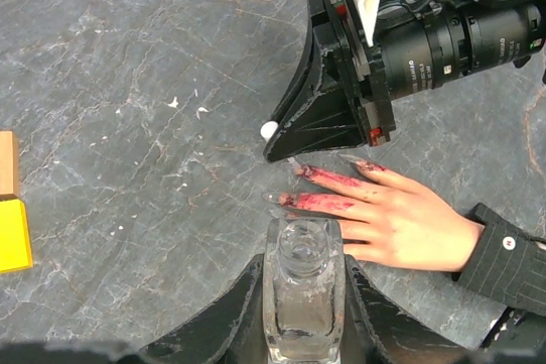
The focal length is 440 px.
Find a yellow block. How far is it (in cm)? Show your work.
Position in the image: (3, 215)
Endpoints: (1, 202), (10, 271)
Size in the image = √((10 - 1)² + (271 - 202)²) = 70 px
Real size ≈ 5.0 cm
Distance from the camera = focal length × real size / size in the image = 440 × 5.0 / 70 = 31.4 cm
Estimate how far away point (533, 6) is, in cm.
25.9
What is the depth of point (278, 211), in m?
0.38
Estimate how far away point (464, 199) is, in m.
0.44
